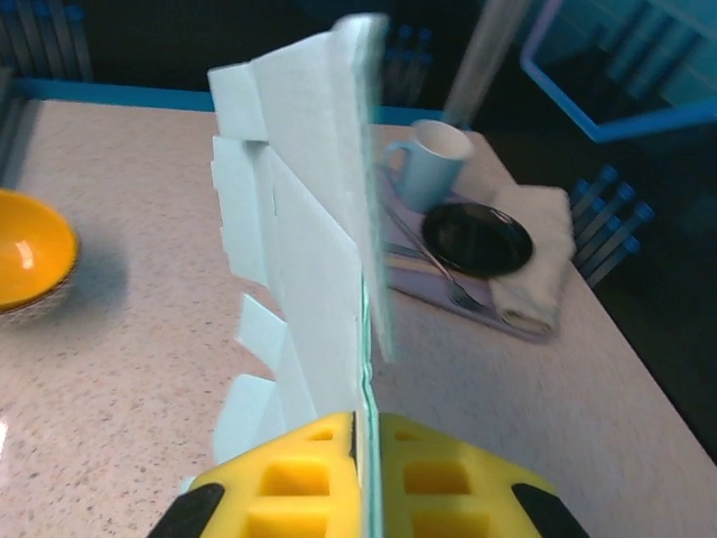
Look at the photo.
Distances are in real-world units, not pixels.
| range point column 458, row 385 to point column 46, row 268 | 40.6 centimetres |
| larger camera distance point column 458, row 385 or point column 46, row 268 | point column 458, row 385 |
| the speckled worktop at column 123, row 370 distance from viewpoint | 38.2 centimetres |
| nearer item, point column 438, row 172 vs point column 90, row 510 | point column 90, row 510 |
